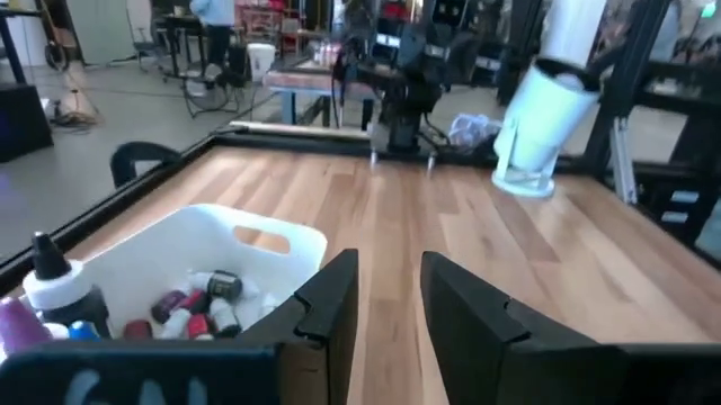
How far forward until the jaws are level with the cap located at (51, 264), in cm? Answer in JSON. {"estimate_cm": 7.5}
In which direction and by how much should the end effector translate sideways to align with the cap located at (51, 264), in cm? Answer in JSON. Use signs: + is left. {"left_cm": 17.8}
